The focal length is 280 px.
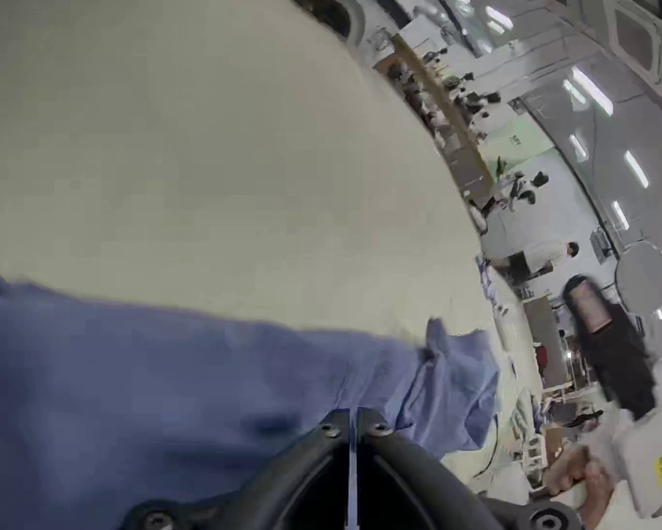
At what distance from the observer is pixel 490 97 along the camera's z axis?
10.912 feet

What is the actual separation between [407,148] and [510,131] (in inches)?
210.68

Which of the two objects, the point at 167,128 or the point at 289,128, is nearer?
the point at 167,128

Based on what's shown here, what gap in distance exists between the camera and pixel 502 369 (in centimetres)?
52.6

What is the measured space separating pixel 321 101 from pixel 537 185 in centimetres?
425.7

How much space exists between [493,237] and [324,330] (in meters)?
5.33

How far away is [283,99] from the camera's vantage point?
0.26 m

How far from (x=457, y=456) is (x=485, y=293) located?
50.2 cm

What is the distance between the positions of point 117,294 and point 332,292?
142 mm

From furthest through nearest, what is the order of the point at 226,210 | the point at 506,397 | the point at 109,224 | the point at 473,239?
the point at 473,239, the point at 506,397, the point at 226,210, the point at 109,224

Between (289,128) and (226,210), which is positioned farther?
(289,128)

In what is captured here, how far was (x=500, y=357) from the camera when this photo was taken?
0.54 m

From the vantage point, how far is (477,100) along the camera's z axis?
3357mm

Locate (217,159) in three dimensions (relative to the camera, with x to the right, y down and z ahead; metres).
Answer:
(-0.076, -0.071, 0.168)

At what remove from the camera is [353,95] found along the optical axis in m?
0.45

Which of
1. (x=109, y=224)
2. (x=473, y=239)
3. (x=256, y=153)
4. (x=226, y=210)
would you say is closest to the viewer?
(x=109, y=224)

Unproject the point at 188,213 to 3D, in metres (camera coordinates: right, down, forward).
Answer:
(-0.078, -0.029, 0.139)

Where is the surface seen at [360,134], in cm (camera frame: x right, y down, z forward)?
(4.1, -19.5, 38.2)

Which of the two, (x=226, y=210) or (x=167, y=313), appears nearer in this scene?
(x=167, y=313)

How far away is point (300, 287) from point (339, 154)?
0.618 ft

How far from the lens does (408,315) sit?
10.95 inches

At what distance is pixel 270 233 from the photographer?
0.18 metres

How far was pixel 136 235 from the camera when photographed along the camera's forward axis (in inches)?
4.43
